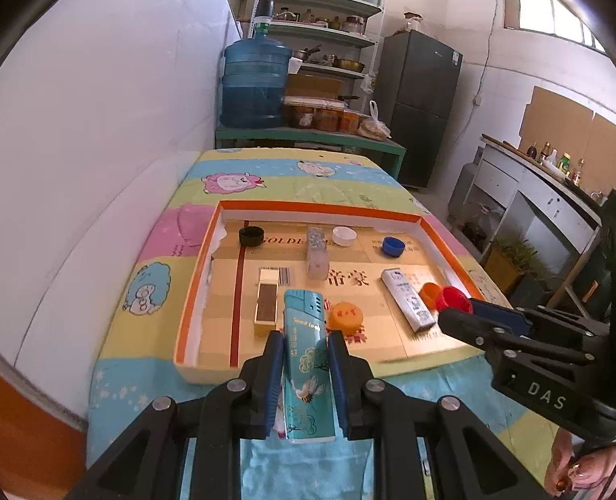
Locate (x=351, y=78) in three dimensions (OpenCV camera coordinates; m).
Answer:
(0.378, -1.537, 1.793)

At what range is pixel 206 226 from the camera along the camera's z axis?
311mm

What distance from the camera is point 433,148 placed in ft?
6.295

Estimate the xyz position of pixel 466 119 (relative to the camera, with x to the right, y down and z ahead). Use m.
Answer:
(1.410, -1.214, 1.673)

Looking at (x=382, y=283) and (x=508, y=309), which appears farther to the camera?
(x=382, y=283)

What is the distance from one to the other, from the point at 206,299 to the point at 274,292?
0.218 feet

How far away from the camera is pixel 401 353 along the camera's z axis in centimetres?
19.6

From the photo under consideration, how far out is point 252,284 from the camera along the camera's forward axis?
0.235 meters

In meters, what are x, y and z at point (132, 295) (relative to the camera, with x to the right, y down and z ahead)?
(-0.175, 0.041, 0.201)

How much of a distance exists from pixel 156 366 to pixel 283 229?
22.6cm

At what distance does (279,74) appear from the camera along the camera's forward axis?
0.794 metres

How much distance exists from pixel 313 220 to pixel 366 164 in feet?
1.374

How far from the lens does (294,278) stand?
249 mm

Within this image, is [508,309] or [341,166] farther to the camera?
[341,166]

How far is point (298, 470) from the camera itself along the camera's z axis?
112 mm

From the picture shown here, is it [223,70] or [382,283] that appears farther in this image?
[223,70]

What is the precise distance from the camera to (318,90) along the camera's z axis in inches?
37.10

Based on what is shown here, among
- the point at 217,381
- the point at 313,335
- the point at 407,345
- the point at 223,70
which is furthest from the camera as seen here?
the point at 223,70

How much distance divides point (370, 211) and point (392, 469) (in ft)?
1.095

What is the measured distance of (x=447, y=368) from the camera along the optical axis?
0.609 ft

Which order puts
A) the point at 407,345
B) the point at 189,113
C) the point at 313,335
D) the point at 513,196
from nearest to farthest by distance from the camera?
the point at 313,335 → the point at 407,345 → the point at 189,113 → the point at 513,196

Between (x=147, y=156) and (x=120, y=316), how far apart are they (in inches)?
8.84

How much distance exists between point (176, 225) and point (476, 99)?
2.410 meters
